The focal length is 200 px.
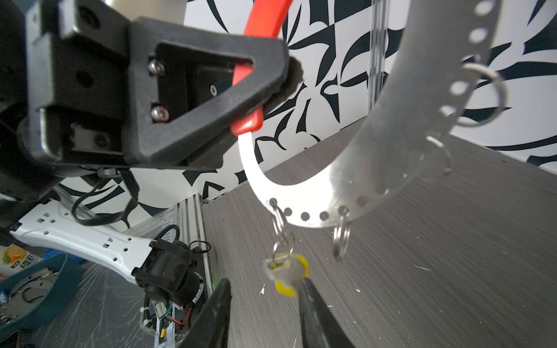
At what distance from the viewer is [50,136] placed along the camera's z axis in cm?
7.9

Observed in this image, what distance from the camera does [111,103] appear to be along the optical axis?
0.094 m

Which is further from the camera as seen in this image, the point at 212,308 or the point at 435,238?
the point at 435,238

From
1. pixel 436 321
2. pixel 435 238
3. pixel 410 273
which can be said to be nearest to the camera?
pixel 436 321

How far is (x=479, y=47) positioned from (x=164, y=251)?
1.371 feet

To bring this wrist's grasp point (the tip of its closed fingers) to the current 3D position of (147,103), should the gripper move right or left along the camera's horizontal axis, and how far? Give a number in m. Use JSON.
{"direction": "left", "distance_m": 0.056}

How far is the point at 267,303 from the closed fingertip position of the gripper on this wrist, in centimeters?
33.4

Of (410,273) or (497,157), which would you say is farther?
(497,157)

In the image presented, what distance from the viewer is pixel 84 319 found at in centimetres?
46.4

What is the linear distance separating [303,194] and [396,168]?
3.6cm

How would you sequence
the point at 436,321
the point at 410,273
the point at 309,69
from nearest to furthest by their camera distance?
the point at 436,321, the point at 410,273, the point at 309,69

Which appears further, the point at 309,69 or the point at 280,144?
the point at 280,144

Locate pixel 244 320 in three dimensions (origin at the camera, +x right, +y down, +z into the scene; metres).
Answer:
(-0.039, 0.255, 0.367)

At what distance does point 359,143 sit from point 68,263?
2.559 feet

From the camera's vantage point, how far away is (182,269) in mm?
359

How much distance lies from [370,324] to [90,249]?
0.471 m

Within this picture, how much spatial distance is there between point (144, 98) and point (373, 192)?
0.110 m

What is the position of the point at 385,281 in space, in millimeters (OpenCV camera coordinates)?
(211, 174, 342)

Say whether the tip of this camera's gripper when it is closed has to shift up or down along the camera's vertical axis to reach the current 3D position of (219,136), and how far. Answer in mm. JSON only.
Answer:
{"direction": "up", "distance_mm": 70}

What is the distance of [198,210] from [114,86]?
1.845ft

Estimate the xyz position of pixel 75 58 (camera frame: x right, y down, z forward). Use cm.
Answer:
(-8.0, -4.7, 8.2)

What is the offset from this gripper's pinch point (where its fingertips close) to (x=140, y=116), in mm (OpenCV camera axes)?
(-59, -78, 0)

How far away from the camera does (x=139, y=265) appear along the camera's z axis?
0.332 meters

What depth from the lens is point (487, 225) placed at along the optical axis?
1.165 feet

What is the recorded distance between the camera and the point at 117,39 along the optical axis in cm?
9.2

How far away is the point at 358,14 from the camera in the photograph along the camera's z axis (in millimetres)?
577

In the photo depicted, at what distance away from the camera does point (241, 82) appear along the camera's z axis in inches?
3.41
